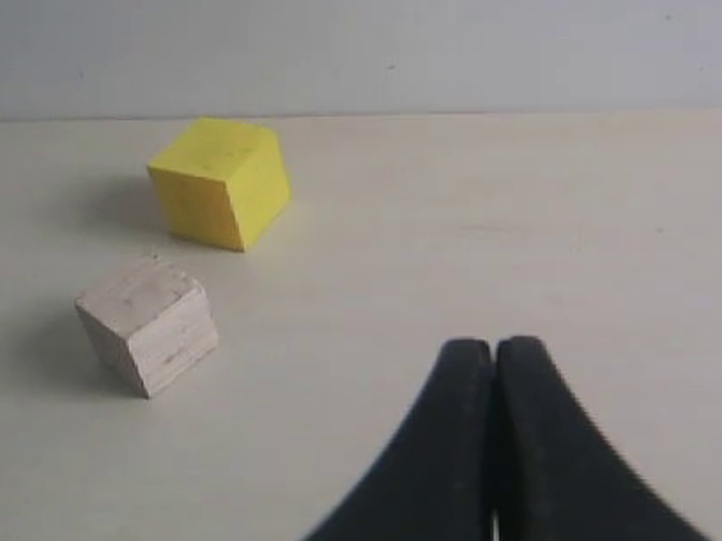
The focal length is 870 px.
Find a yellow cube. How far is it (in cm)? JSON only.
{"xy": [220, 181], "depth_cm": 54.6}
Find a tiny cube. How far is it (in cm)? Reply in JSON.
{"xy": [149, 322], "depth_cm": 46.8}
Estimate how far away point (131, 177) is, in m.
0.657
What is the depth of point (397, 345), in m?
0.508
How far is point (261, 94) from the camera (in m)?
0.702
